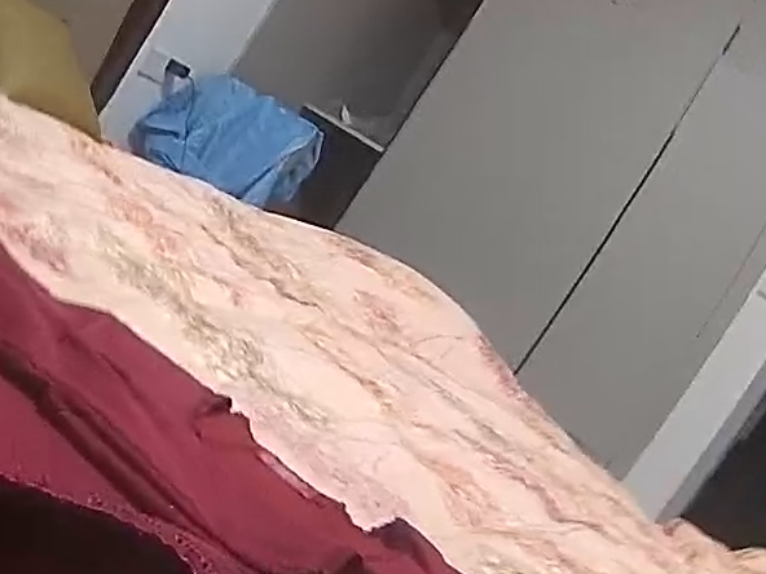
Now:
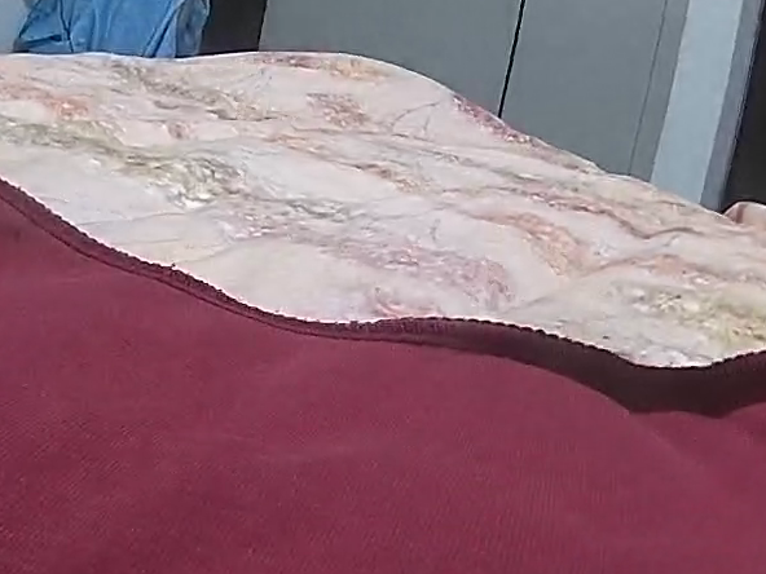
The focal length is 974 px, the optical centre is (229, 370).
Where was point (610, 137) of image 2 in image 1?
[619, 425]
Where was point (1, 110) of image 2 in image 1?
[114, 230]
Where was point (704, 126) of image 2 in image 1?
[698, 437]
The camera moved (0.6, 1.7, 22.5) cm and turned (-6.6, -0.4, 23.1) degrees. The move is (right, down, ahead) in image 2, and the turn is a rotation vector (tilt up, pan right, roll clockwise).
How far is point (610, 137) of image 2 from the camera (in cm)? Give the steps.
Same point in image 1: (619, 425)
Lens distortion: too large to triangulate
Depth by eye ≈ 268.7 cm
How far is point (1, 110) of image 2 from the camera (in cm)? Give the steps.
Same point in image 1: (114, 230)
Lens distortion: too large to triangulate
Depth by eye ≈ 82.4 cm
